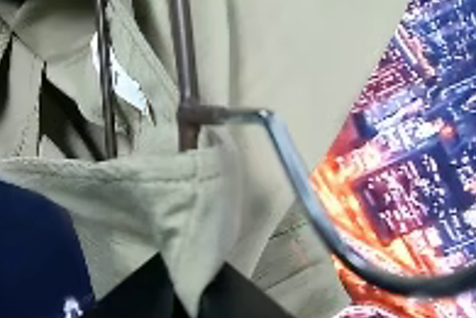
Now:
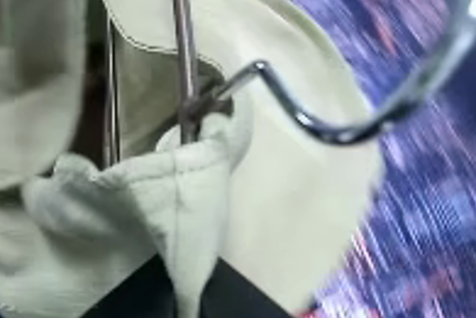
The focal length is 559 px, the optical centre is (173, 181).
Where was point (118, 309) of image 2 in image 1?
on the gripper
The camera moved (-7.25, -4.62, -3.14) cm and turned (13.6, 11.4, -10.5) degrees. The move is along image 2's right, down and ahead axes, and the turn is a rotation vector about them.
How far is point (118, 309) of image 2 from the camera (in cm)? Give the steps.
Same point in image 1: it moves with the camera, so can't triangulate
Depth by eye ≈ 11.6 cm
